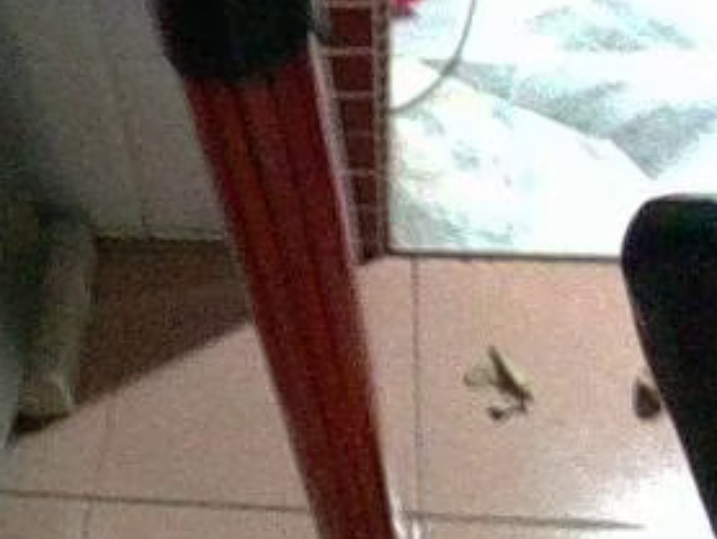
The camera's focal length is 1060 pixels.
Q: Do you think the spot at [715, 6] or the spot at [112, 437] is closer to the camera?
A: The spot at [112, 437]
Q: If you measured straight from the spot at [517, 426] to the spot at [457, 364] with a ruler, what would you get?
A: ~0.081 meters
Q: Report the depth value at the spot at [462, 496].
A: ~0.961 meters
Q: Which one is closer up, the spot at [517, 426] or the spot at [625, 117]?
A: The spot at [517, 426]
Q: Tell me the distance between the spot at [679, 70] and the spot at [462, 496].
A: ~0.615 meters
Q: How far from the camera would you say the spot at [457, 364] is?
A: ~1.038 meters
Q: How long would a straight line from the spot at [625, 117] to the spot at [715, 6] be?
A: ~0.244 meters
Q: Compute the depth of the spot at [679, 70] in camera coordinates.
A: ~1.284 meters
